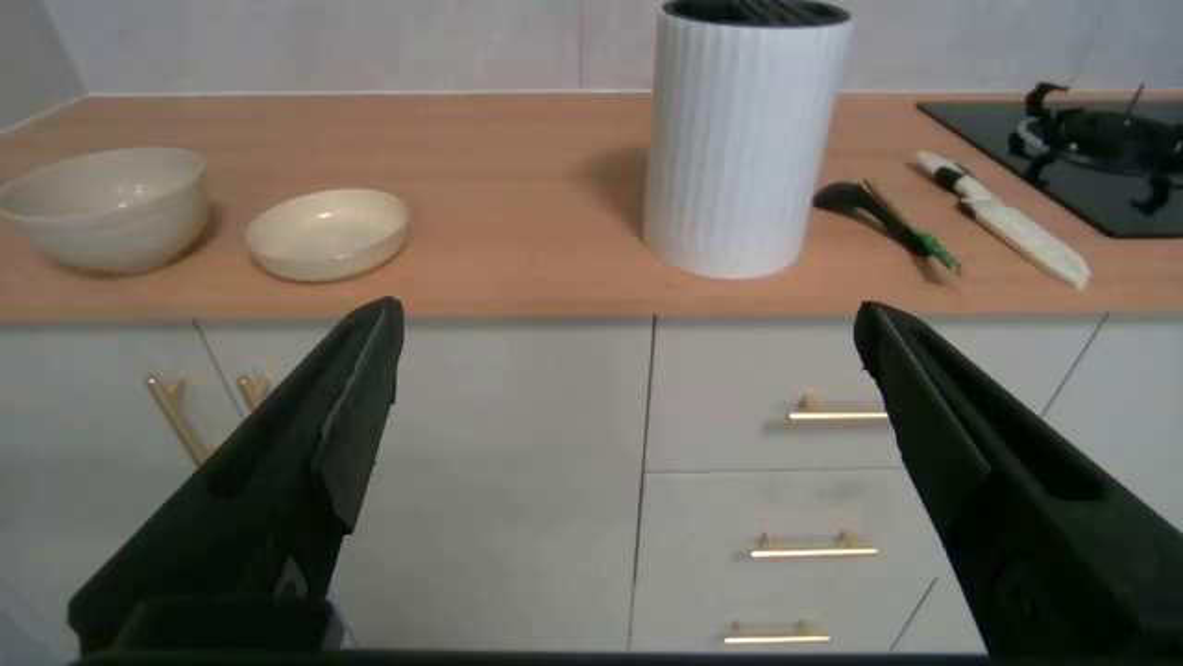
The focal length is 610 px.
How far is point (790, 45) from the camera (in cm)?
38.8
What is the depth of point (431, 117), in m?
0.827
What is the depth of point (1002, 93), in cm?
91.9
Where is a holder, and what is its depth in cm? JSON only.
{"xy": [747, 135], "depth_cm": 42.1}
